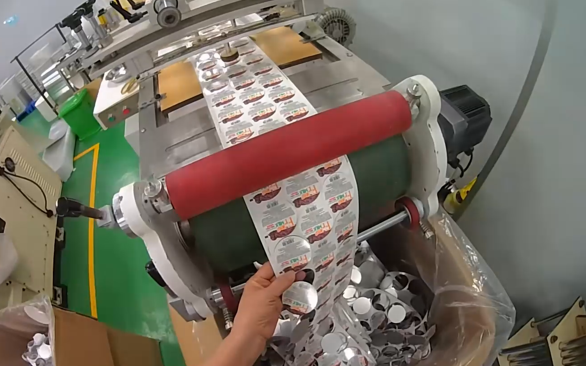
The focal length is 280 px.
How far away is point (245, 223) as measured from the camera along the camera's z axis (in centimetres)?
42.4

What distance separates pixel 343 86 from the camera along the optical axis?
0.51m

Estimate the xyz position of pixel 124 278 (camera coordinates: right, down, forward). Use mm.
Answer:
(-1094, 624, 1488)

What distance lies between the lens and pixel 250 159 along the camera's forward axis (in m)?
0.35

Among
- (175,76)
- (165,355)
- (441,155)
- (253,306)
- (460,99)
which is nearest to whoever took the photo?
(253,306)

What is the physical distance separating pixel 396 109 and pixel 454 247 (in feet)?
1.33

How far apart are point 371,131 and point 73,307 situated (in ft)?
6.52

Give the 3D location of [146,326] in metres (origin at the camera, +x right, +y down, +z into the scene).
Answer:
(-0.811, 0.811, 1.250)

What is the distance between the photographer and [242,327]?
1.050ft

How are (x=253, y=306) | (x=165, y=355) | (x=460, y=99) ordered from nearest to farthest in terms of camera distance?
(x=253, y=306)
(x=460, y=99)
(x=165, y=355)

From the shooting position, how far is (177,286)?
370 mm

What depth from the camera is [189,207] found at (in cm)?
35.0

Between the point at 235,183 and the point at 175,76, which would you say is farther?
the point at 175,76

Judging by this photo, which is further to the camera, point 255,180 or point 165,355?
point 165,355

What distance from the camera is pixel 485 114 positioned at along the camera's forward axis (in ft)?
1.72

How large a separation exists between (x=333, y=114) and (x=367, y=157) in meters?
0.11

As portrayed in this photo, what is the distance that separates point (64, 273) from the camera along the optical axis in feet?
4.69

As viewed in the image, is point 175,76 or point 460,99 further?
point 175,76

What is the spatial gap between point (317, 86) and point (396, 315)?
685mm

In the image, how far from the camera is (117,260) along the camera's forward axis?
1.56 meters

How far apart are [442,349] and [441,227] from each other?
361 mm

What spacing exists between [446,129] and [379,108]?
240 millimetres

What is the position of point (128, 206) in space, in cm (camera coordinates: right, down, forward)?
(-21.5, 2.9, 31.6)
